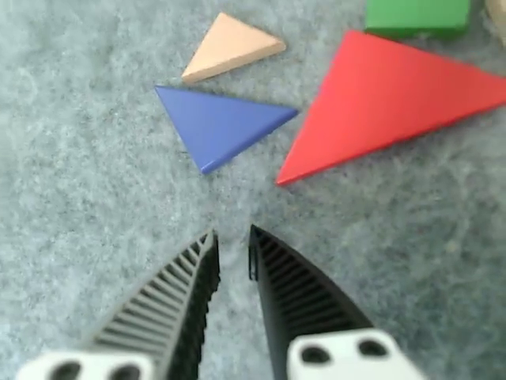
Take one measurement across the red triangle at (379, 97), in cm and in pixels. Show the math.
Physical size ≈ 4.9 cm
Endpoints: (355, 30), (395, 142)
Size in the image = √((395 - 355)² + (142 - 30)²) = 119 px
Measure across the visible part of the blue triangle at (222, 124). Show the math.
Physical size ≈ 3.3 cm
Endpoints: (214, 170), (227, 96)
Size in the image = √((227 - 214)² + (170 - 96)²) = 75 px
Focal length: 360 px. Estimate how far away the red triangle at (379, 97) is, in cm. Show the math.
Depth = focal length × physical size / size in the image = 360 × 4.9 / 119 = 14.8 cm
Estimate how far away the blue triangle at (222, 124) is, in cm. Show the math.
Depth = focal length × physical size / size in the image = 360 × 3.3 / 75 = 15.8 cm
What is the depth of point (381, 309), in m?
0.137
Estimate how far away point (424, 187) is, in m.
0.139
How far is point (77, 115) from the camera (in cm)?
18.8
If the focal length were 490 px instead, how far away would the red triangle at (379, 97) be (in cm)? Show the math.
Depth = focal length × physical size / size in the image = 490 × 4.9 / 119 = 20.2 cm
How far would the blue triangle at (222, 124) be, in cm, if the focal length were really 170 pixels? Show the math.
Depth = focal length × physical size / size in the image = 170 × 3.3 / 75 = 7.5 cm
